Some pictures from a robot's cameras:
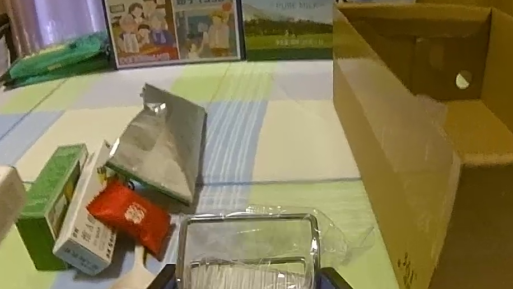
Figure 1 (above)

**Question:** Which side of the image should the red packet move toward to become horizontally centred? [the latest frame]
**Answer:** right

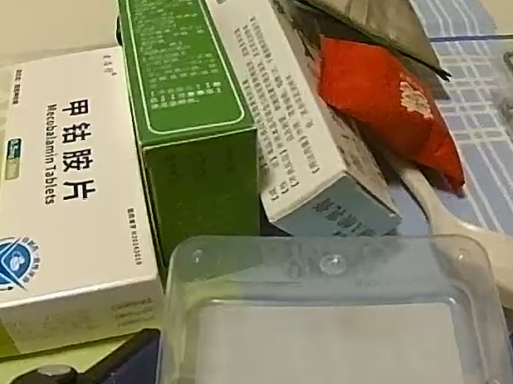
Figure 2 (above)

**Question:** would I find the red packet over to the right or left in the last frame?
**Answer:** right

